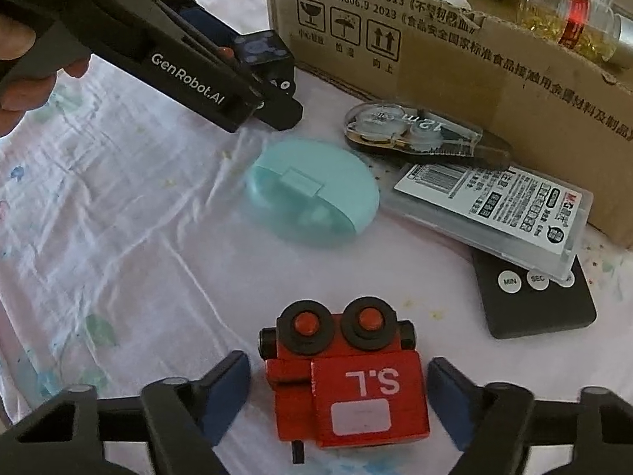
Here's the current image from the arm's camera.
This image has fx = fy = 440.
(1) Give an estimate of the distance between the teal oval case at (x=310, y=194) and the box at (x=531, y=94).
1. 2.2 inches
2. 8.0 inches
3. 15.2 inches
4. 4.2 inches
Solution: 4.
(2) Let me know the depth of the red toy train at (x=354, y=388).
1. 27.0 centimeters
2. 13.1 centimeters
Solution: 2.
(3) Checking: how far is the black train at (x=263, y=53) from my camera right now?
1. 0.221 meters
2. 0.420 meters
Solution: 1.
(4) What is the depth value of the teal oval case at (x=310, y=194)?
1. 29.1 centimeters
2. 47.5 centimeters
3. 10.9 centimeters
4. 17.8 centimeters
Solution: 4.
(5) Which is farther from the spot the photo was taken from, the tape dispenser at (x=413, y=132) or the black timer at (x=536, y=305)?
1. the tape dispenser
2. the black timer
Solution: 1.
